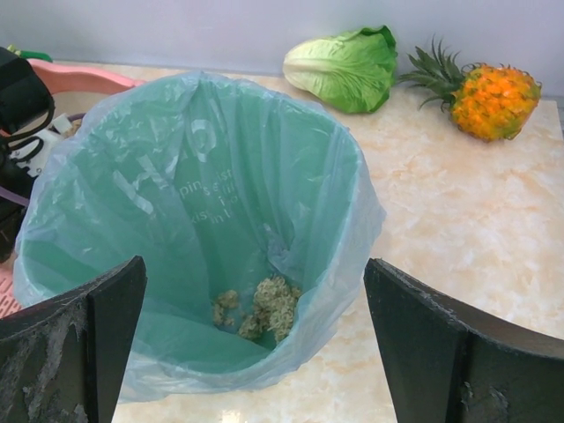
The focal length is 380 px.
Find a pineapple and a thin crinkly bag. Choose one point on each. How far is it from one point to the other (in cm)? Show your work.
Pineapple: at (488, 94), depth ~ 51.1 cm
Thin crinkly bag: at (205, 178), depth ~ 37.3 cm
Offset across the image ~ 38.2 cm
Depth offset = 51.1 - 37.3 = 13.8 cm
Straight-line distance = sqrt(offset across the image**2 + depth offset**2) = sqrt(38.2**2 + 13.8**2) = 40.6 cm
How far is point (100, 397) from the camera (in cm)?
10.6
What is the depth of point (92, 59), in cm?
75.4
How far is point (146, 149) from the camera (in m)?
0.329
